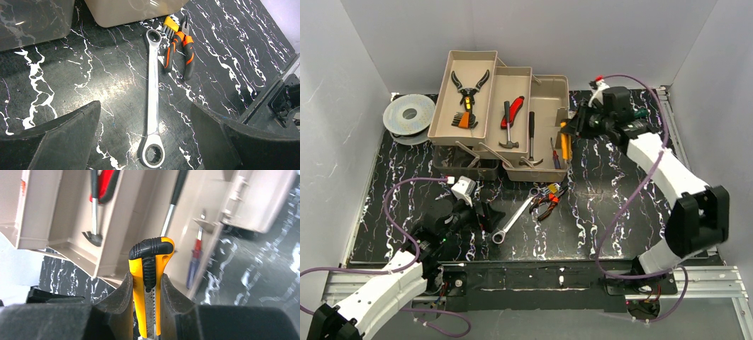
How much farther the point at (135,92) is than the smoky lid seen at (31,18) from the camera: 86 mm.
The camera is separated from the point at (78,57) by 224 mm.
A string stretched from the wrench seen at (152,95) to the point at (78,57) would measure 128 mm.
